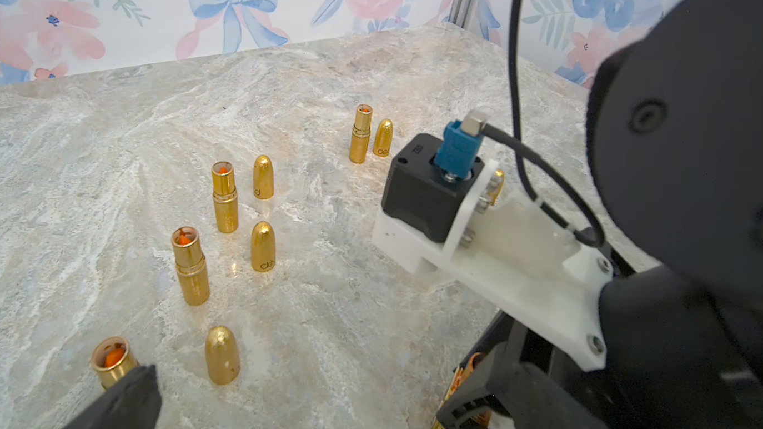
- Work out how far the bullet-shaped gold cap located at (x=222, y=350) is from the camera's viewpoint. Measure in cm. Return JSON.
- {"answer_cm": 21.5}
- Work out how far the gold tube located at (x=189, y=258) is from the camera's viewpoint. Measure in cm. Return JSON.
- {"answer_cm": 24.1}
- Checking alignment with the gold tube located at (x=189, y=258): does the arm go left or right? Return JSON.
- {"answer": "left"}
